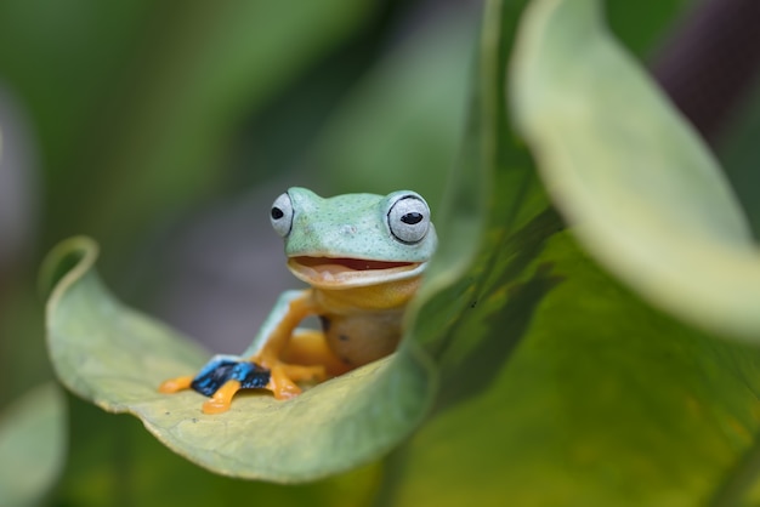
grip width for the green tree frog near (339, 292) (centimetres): 2.6
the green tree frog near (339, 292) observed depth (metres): 0.238
